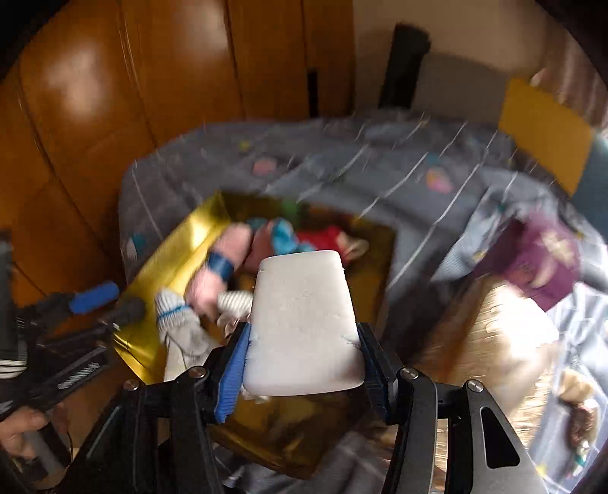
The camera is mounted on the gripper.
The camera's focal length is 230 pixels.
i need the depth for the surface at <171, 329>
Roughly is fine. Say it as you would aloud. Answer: Twenty-one centimetres
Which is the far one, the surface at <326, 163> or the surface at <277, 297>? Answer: The surface at <326, 163>
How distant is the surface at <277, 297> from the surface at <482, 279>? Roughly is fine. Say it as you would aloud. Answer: Eighteen centimetres
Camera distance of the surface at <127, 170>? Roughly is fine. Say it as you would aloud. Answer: Sixty centimetres
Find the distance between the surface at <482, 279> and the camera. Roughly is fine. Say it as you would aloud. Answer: Sixteen centimetres
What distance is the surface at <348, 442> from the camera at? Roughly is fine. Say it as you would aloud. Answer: Seventeen centimetres
